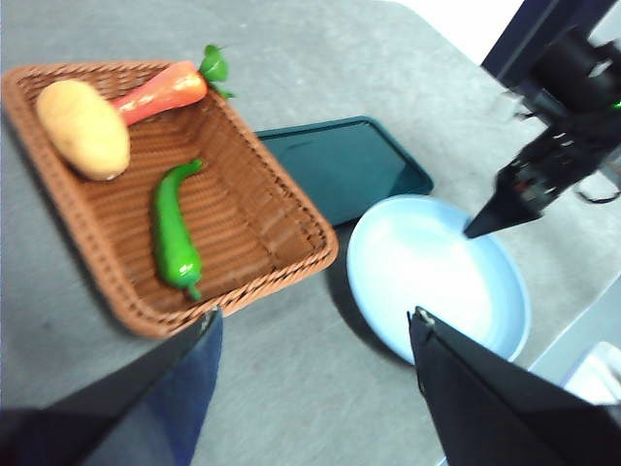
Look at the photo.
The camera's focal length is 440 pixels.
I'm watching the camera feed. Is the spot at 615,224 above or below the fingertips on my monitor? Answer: In the photo, the spot at 615,224 is above the fingertips.
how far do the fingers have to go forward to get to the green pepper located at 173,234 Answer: Around 225 millimetres forward.
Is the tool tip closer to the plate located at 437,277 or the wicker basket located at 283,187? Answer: The closer one is the wicker basket.
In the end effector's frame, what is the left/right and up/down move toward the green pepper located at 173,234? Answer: You'd move 119 millimetres left and 56 millimetres down.
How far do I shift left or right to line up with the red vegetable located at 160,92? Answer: Looks like 156 millimetres left.
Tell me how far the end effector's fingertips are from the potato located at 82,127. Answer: About 318 millimetres from the potato located at 82,127.
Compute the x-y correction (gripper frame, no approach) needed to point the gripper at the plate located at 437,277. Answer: Go 132 millimetres right and 145 millimetres down.
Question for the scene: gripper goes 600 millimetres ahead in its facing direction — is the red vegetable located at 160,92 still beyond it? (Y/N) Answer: N
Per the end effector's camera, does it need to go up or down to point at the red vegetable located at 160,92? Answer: Up, as the camera sees it.
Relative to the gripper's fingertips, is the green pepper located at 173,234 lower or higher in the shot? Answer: The green pepper located at 173,234 is higher in the shot.
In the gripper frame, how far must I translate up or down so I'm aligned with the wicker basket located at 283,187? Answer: Move the gripper 35 millimetres down.
